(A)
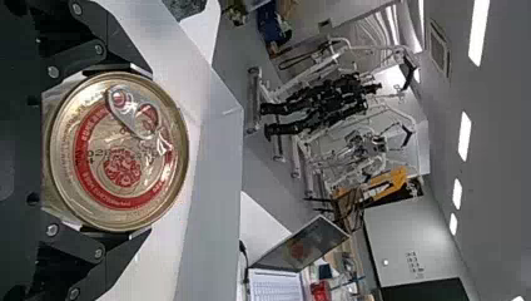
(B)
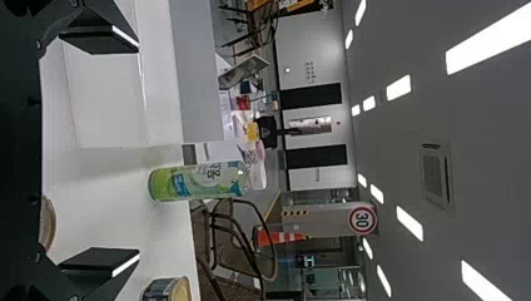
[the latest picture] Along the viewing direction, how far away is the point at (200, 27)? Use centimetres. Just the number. 54.4
